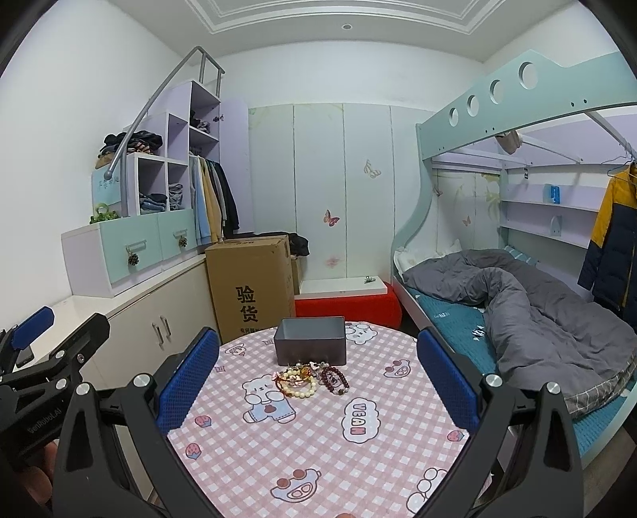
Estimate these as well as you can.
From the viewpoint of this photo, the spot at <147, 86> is 110.7 centimetres away.
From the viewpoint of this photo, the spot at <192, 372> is 7.9 centimetres away.
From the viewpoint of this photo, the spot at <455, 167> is 175.1 centimetres away.
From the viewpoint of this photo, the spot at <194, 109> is 156.8 centimetres away.
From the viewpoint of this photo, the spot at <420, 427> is 28.5 centimetres away.
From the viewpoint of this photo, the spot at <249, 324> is 136.4 centimetres away.
